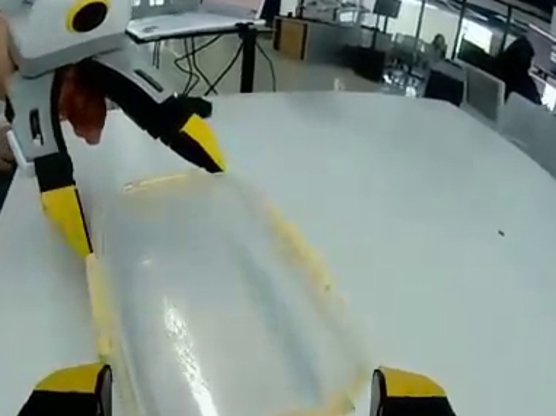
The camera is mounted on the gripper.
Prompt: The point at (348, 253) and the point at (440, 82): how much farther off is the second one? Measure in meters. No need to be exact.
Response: 3.14

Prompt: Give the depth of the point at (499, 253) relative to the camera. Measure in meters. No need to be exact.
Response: 0.31

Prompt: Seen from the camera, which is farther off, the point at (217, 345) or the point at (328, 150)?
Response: point at (328, 150)

